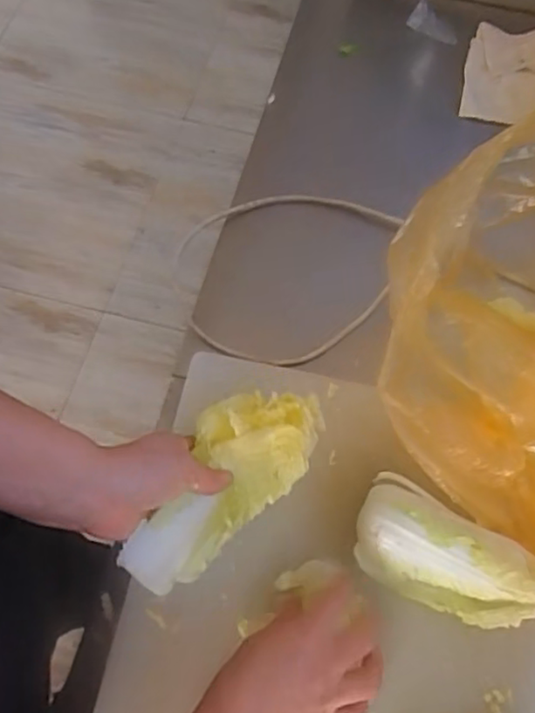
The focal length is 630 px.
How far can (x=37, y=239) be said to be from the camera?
1475 millimetres

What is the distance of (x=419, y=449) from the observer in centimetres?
46.6

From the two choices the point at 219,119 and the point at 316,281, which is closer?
the point at 316,281

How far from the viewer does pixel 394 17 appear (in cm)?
80.4

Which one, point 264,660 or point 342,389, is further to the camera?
point 342,389

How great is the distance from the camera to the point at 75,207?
1.52 metres

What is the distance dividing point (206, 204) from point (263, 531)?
117.2 cm

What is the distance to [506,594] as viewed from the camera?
478mm

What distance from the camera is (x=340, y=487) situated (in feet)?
1.81

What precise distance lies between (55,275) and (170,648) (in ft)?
3.66

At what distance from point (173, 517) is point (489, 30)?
665mm

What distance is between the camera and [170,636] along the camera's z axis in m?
0.51

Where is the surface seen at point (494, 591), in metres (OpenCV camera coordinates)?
(0.168, 0.170, 0.479)

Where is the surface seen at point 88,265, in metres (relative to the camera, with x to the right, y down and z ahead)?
(-0.416, -0.219, 1.476)

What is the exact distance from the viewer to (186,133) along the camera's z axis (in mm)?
1612

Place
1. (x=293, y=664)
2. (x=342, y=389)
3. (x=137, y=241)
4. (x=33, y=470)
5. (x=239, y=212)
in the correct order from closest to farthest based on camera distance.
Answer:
(x=33, y=470), (x=293, y=664), (x=342, y=389), (x=239, y=212), (x=137, y=241)

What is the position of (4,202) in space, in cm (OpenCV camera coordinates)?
(-62.8, -37.8, 151.0)

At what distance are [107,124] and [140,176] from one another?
6.96 inches

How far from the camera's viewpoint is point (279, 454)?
507 mm

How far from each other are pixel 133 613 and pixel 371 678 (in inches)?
7.22

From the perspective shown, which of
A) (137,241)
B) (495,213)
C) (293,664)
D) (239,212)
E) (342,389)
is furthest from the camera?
(137,241)

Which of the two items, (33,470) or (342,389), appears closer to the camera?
(33,470)

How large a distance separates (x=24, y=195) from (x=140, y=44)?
21.32 inches
